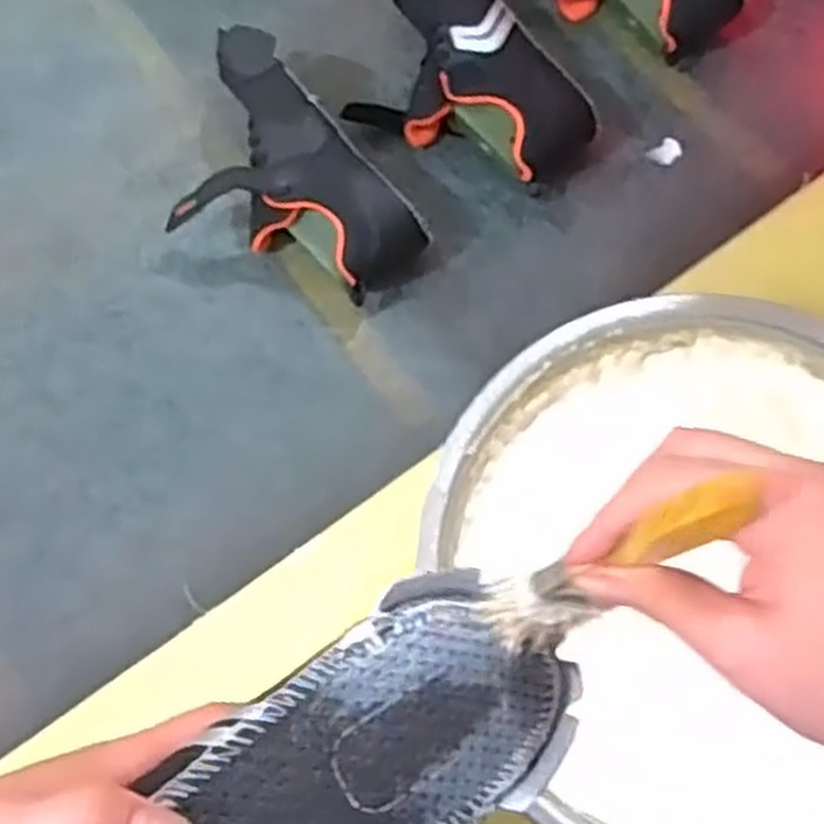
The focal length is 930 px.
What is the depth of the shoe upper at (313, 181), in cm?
72.9
